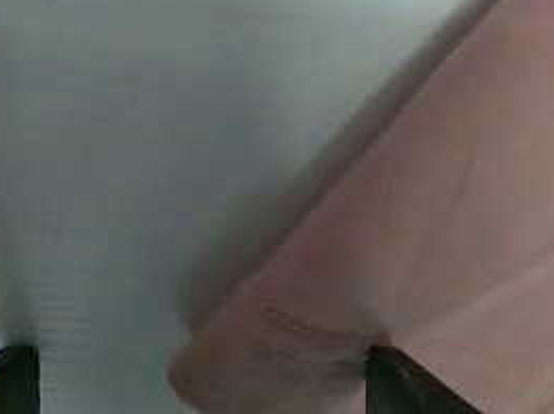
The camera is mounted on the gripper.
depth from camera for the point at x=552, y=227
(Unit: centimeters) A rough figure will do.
Somewhere near 15 cm.
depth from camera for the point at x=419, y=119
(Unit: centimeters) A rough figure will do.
Somewhere near 12 cm.
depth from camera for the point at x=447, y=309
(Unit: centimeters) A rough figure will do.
Somewhere near 16 cm.
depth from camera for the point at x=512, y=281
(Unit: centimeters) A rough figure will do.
Somewhere near 16 cm.
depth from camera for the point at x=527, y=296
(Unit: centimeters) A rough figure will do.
Somewhere near 16 cm.
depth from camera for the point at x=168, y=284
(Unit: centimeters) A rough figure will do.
Somewhere near 14 cm.
